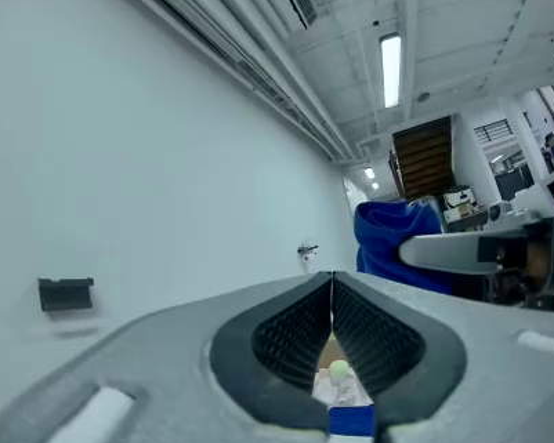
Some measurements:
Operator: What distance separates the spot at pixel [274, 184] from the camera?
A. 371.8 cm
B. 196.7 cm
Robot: B
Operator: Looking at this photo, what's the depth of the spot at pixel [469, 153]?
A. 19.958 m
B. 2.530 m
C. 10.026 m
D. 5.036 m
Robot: B
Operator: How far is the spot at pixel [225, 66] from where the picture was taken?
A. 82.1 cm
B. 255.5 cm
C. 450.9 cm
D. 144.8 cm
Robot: D
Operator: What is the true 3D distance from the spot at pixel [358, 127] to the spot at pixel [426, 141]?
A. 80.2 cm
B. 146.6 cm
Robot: B
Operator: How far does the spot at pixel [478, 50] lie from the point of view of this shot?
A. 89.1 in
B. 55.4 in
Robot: B
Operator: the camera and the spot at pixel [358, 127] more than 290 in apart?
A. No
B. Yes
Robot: A
